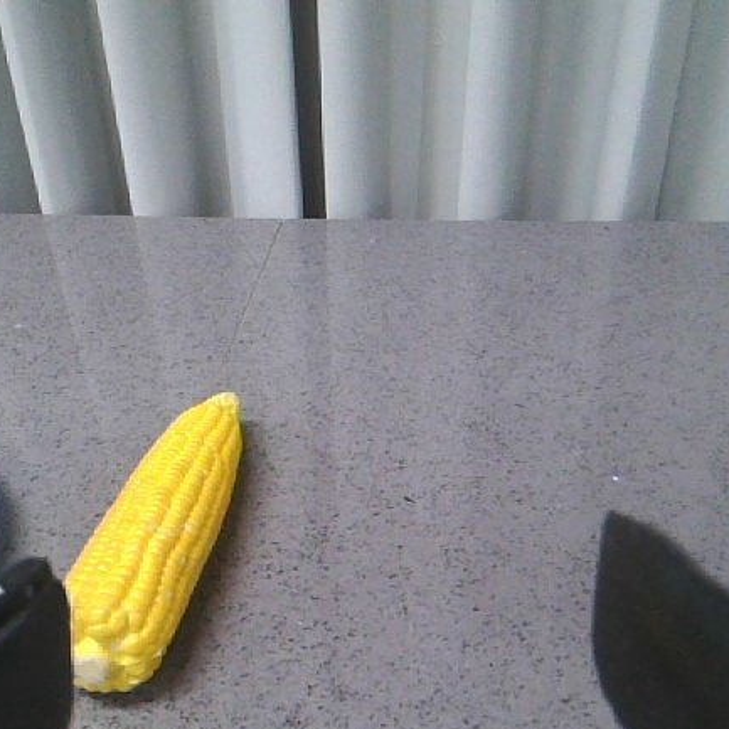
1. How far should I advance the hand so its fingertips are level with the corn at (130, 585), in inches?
6.7 inches forward.
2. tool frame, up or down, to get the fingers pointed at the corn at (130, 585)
You'd move down.
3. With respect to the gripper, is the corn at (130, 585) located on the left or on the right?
Left, judging by the image.
